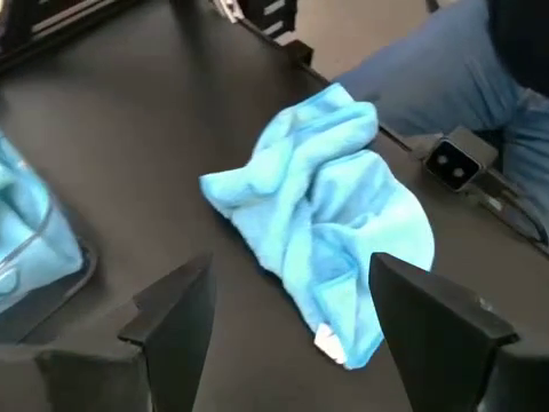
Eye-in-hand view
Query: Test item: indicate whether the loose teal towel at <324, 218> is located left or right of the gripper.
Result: right
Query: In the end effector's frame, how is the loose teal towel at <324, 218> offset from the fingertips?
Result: Right 3.9 cm; down 5.6 cm; forward 19.1 cm
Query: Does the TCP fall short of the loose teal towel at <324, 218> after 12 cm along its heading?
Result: Yes
